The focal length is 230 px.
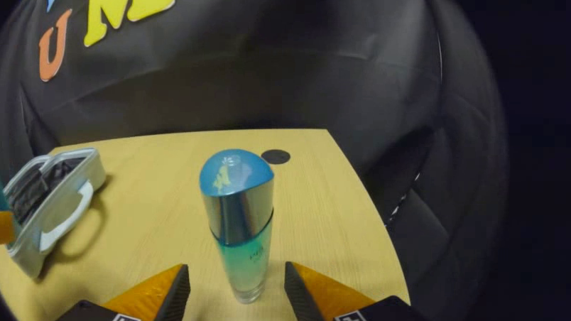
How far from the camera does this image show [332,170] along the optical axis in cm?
43.1

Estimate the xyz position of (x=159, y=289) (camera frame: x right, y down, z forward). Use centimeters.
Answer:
(-6.2, 7.5, 9.0)

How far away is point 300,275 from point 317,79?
1.876ft

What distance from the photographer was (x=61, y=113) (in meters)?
0.514

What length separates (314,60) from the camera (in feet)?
1.844

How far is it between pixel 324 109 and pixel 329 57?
0.163 metres

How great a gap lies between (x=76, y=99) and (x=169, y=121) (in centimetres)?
35.5

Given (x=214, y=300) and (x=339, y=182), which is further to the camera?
(x=339, y=182)

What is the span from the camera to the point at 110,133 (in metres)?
0.599

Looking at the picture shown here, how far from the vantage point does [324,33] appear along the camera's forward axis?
521 mm

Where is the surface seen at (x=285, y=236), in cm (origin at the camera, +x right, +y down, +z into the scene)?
(0.3, 11.0, 28.8)

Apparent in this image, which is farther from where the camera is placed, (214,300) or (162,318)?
(214,300)

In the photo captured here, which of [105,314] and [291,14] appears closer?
[105,314]

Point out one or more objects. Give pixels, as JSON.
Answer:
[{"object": "bottle", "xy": [239, 228]}]

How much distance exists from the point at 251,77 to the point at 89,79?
0.501 meters

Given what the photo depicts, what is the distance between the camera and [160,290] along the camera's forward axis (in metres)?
0.089

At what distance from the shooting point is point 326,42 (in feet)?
1.761

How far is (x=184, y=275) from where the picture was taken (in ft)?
0.378
